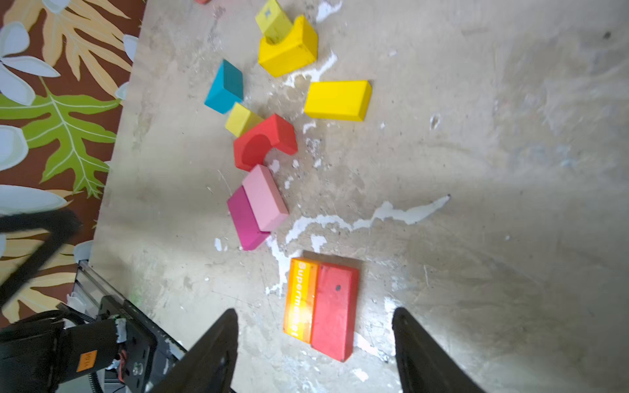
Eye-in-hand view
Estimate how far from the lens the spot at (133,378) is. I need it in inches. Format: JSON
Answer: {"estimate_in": 12.0}
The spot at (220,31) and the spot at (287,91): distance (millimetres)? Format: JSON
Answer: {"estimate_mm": 197}
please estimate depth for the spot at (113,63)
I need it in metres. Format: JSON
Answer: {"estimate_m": 0.553}
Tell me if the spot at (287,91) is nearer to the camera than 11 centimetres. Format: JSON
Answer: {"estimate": false}
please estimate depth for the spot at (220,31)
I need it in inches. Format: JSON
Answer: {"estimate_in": 13.5}
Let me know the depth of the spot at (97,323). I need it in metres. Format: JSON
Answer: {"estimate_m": 0.324}
